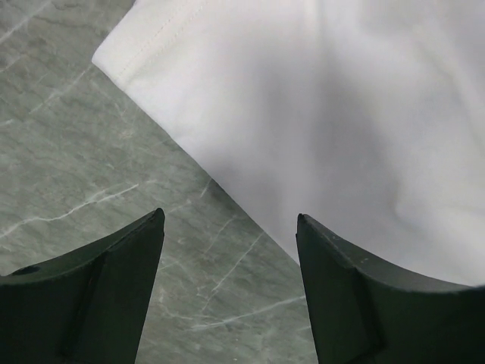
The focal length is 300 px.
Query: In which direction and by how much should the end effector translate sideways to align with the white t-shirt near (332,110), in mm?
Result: 53 to the right
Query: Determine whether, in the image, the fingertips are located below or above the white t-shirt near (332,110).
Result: below
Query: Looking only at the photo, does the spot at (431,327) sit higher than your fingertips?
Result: no
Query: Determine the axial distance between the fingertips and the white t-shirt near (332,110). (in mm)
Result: 47
